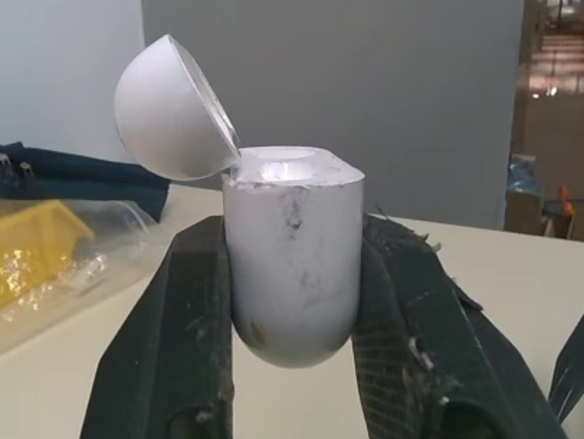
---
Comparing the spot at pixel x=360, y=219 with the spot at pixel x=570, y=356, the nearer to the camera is the spot at pixel x=360, y=219.
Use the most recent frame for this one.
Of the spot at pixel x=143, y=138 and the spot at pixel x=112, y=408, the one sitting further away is the spot at pixel x=143, y=138.
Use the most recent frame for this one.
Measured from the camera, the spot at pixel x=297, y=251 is 7.7 cm away.
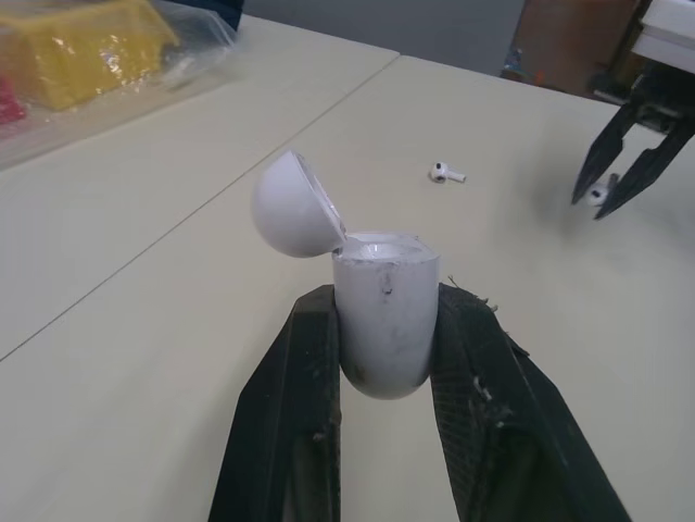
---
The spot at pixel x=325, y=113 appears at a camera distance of 42.0 cm.
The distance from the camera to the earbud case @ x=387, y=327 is 7.5 cm.
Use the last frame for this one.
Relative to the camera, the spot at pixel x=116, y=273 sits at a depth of 22.9 cm.
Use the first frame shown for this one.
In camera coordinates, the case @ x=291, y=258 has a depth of 7.7 cm.
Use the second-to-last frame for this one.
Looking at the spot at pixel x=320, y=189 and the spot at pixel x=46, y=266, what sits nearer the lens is the spot at pixel x=320, y=189.
